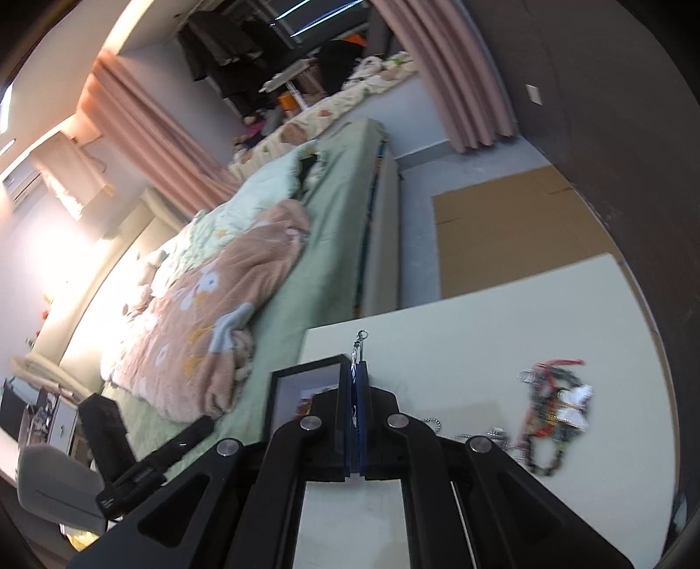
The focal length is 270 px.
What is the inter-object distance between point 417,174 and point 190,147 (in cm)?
167.7

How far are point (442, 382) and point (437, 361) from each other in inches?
1.02

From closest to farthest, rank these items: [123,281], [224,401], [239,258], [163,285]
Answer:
1. [224,401]
2. [239,258]
3. [163,285]
4. [123,281]

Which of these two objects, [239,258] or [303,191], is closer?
[239,258]

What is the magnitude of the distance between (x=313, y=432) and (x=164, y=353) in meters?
0.64

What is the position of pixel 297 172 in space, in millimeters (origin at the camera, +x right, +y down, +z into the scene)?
(-181, -441, 845)

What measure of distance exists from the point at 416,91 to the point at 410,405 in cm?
164.0

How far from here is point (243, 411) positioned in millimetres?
386

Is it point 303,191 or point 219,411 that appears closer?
point 219,411

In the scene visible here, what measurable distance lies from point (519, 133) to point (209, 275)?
1.77 m

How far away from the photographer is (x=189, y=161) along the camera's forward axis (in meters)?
1.56

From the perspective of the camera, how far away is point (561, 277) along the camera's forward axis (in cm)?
23.5

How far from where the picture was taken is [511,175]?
3.415 ft

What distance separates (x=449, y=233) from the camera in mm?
1042

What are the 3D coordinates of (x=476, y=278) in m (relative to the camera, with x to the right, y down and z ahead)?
(0.430, -0.076, 0.847)

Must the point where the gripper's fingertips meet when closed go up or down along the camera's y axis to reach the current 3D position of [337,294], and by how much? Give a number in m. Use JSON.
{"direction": "up", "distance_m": 0.048}

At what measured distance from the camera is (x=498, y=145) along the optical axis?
124.1 centimetres

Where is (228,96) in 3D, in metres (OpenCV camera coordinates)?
(-0.928, -1.549, 1.453)

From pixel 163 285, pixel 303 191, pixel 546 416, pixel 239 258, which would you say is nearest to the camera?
pixel 546 416

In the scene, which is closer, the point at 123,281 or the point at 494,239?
the point at 494,239

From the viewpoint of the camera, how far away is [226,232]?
2.971ft

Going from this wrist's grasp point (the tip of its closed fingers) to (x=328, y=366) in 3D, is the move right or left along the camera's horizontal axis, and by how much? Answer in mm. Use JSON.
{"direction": "left", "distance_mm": 24}

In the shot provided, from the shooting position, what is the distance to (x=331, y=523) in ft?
0.69

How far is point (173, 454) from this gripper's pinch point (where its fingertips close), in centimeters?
17.0

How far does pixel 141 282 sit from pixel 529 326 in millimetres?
1738

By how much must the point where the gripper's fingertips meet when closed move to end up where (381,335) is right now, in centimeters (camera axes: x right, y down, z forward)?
(3.8, 0.8, 20.8)

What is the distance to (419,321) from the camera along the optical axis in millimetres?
320
